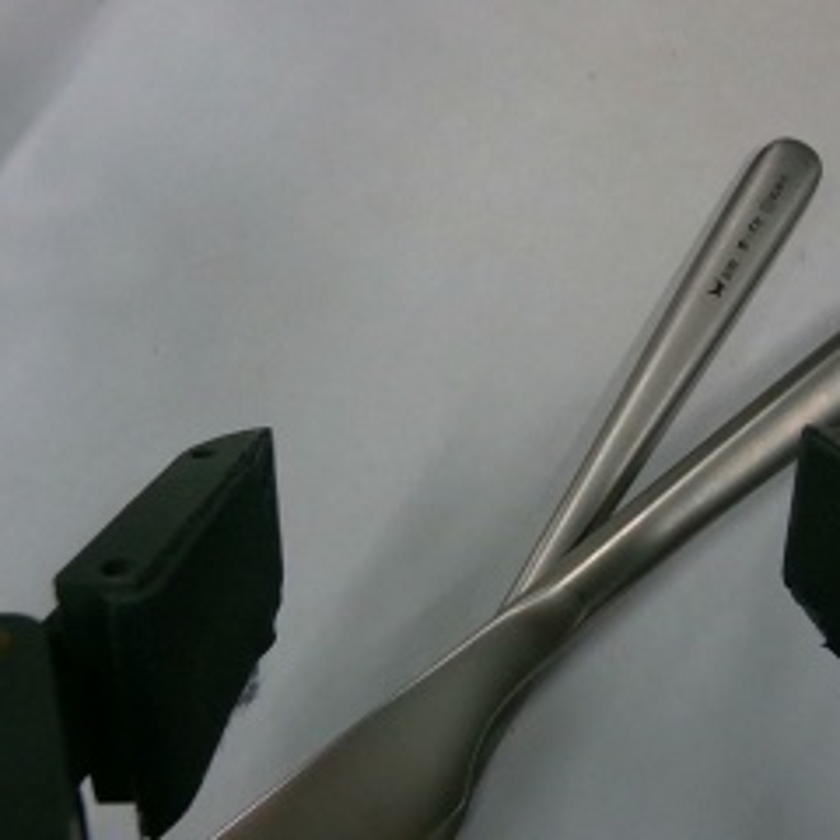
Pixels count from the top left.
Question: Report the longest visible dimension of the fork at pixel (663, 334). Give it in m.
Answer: about 0.106 m

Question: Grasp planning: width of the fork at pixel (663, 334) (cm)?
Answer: about 1.1 cm

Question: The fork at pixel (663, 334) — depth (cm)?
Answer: about 14.6 cm

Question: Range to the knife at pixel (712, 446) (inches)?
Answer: about 5.5 in

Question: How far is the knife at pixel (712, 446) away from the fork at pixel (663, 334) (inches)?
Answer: about 0.9 in

